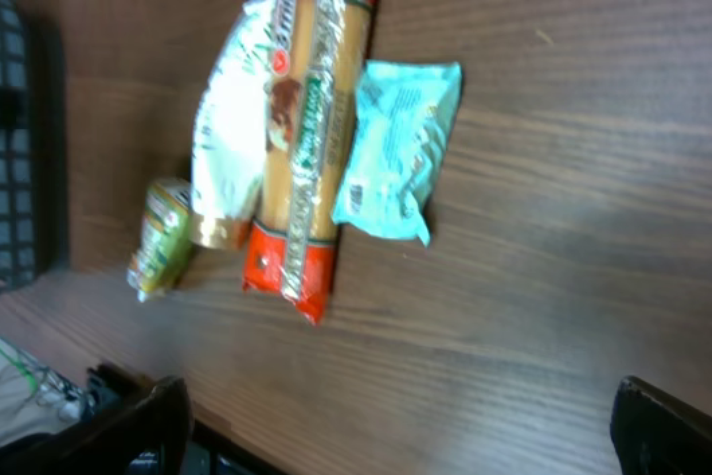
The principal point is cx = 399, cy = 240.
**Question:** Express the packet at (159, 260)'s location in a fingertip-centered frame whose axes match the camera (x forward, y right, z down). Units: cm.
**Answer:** [33.3, -23.7, -1.5]

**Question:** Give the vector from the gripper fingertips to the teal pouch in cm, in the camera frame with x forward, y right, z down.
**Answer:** [20.7, 0.6, -13.5]

